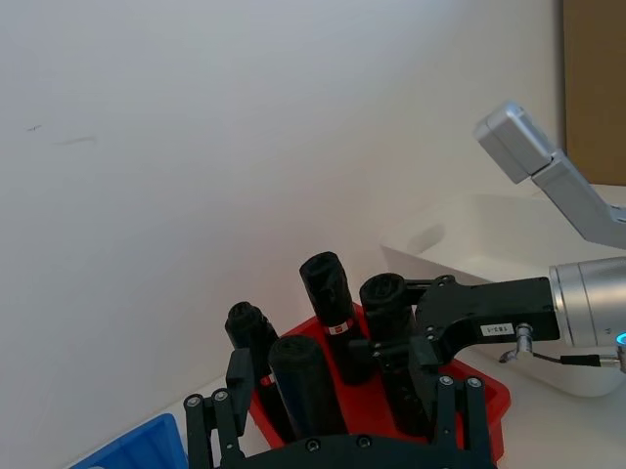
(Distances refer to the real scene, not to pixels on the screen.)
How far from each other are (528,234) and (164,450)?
52.9 cm

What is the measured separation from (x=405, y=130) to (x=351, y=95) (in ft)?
0.373

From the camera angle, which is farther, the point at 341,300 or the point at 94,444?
the point at 94,444

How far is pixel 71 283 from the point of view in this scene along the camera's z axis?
1.428 ft

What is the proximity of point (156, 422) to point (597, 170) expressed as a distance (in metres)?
0.874

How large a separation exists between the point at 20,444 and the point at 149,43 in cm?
48.1

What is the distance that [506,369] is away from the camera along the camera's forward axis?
0.416m

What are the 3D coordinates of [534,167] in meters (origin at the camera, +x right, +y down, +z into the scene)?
(0.136, -0.039, 0.237)

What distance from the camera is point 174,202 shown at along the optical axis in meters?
0.474

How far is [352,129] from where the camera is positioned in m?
0.573

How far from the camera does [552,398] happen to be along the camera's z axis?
0.369 metres

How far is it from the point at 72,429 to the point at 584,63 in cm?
100.2

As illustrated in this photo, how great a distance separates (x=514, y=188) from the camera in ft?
2.544

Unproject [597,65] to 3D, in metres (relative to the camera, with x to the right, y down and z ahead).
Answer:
(0.514, -0.299, 0.696)

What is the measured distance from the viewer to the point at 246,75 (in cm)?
48.7

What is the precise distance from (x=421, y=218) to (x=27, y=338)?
52.4 cm

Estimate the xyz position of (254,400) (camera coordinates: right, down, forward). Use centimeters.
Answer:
(-6.0, 17.0, 38.2)

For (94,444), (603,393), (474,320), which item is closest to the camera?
(474,320)

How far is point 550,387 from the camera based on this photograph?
1.248 feet

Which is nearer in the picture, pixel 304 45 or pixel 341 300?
pixel 341 300

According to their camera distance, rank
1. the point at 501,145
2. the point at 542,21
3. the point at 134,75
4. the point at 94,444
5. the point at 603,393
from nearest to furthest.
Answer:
the point at 501,145 → the point at 603,393 → the point at 134,75 → the point at 94,444 → the point at 542,21

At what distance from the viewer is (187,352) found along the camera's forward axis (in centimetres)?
51.7
